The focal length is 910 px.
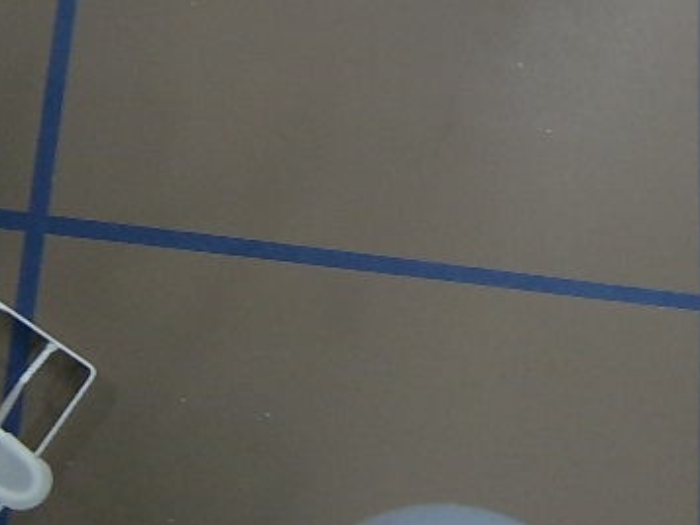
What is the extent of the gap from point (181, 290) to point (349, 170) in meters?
0.12

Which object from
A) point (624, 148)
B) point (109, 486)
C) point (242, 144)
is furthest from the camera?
point (624, 148)

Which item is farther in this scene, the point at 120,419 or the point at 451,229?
the point at 451,229

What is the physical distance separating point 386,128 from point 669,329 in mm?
215

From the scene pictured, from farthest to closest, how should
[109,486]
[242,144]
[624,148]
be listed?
[624,148] > [242,144] > [109,486]

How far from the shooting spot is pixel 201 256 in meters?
0.51

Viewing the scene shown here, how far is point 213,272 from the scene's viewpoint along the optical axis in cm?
50.6

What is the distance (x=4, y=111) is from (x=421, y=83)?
23.5 centimetres

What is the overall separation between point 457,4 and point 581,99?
0.10 m

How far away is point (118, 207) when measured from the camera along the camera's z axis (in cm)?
49.9

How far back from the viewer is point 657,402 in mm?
554

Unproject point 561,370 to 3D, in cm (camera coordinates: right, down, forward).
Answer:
(12.6, 6.5, 54.3)

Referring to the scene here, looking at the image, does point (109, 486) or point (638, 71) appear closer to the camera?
point (109, 486)

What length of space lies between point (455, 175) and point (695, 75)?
182 mm

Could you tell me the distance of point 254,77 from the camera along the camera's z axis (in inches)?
20.58

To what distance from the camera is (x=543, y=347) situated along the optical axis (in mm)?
542

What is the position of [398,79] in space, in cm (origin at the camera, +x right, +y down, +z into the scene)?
(2.9, -10.9, 54.1)

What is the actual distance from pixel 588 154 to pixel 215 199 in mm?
232

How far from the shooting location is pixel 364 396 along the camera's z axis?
0.52 meters

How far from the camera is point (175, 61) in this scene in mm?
514

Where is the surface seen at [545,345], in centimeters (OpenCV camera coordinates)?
(11.7, 4.9, 54.2)

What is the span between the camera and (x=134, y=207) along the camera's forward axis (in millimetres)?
500

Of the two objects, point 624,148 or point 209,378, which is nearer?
point 209,378
